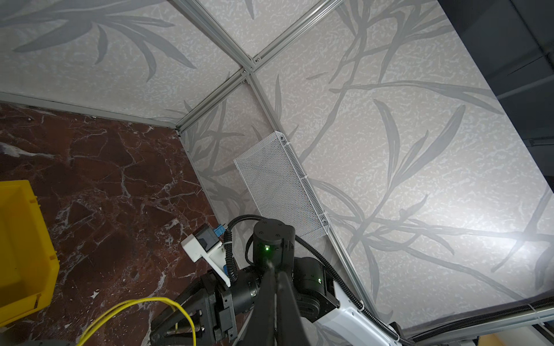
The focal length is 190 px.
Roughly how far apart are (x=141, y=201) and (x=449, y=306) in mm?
976

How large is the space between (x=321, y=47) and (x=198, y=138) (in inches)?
23.11

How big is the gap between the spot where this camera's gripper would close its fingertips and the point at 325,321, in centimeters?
30.3

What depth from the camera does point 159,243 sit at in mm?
519

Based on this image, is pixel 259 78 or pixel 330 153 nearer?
pixel 330 153

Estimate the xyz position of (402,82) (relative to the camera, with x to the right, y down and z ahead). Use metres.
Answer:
(0.393, -0.263, 0.604)

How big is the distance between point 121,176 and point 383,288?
2.859 feet

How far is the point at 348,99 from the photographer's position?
0.655 metres

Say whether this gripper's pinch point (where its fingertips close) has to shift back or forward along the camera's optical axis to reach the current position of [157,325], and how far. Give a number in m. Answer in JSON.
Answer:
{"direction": "forward", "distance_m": 0.168}

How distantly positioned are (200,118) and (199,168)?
200mm

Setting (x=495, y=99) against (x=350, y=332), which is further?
(x=495, y=99)

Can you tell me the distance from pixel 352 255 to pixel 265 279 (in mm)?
702

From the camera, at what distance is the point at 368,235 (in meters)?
0.669

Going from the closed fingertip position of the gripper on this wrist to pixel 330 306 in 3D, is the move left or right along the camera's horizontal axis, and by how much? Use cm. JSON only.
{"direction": "right", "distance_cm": 9.0}

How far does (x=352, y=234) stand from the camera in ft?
2.245

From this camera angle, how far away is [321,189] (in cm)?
70.5

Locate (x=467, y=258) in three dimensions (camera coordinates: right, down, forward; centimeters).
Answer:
(58.4, 24.4, 59.0)

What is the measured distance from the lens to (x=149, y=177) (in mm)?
586

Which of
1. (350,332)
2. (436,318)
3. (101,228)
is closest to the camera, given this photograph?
(350,332)

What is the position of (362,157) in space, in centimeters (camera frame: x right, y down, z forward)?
(29.2, -4.6, 65.6)

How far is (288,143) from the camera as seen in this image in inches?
26.94

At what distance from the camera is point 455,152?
0.577 meters

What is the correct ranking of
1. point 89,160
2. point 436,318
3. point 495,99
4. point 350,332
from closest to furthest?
point 350,332 < point 89,160 < point 495,99 < point 436,318

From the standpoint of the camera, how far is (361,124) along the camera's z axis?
25.56 inches

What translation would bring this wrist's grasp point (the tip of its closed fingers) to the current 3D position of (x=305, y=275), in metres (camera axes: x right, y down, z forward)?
(0.051, 0.116, 0.243)

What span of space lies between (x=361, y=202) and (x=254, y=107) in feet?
1.675

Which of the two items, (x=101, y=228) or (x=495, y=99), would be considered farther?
(x=495, y=99)
